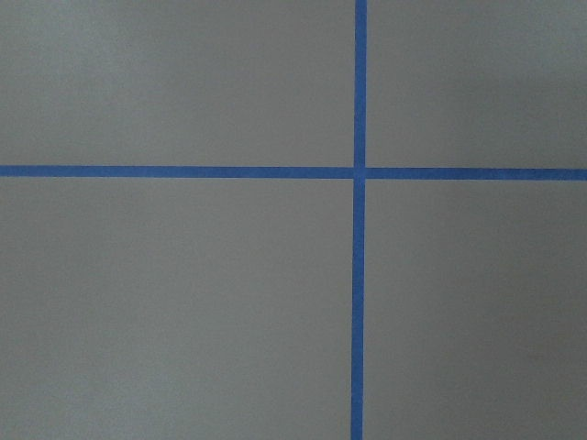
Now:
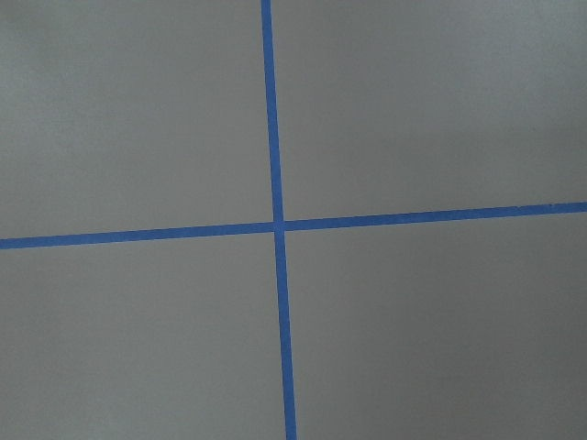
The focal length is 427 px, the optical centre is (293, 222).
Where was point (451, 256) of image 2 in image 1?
[556, 221]
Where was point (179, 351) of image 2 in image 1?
[239, 302]
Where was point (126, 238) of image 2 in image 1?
[186, 174]
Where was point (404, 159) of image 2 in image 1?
[512, 104]
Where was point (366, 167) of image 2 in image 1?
[466, 111]
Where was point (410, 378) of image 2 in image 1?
[495, 353]
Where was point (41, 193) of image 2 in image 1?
[95, 117]
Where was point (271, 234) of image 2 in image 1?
[350, 180]
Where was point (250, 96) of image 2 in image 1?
[337, 19]
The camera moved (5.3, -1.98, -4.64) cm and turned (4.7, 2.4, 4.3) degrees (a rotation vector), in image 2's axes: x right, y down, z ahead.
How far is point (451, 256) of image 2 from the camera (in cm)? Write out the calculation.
In image 1: (556, 221)
Lens distortion: small
Without the rotation = (556, 221) rotated by (-4.7, -2.4, -4.3) degrees = (533, 237)
Shift in x = 533 − 451 = 82 px
Pixels from centre = 533 − 293 = 240 px
Depth = (focal length × move right − pixels from centre × move ahead) ÷ shift = (427 × 5.3 − 240 × (-4.64)) ÷ 82 = (2263.1 − (-1113.6)) ÷ 82 = 3376.7 ÷ 82 = 41.2 cm
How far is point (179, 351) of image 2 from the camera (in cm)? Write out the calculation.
In image 1: (239, 302)
Lens distortion: small
Without the rotation = (239, 302) rotated by (-4.7, -2.4, -4.3) degrees = (227, 344)
Shift in x = 227 − 179 = 48 px
Pixels from centre = 227 − 293 = -66 px
Depth = (focal length × move right − pixels from centre × move ahead) ÷ shift = (427 × 5.3 − (-66) × (-4.64)) ÷ 48 = (2263.1 − 306.24) ÷ 48 = 1956.86 ÷ 48 = 40.8 cm
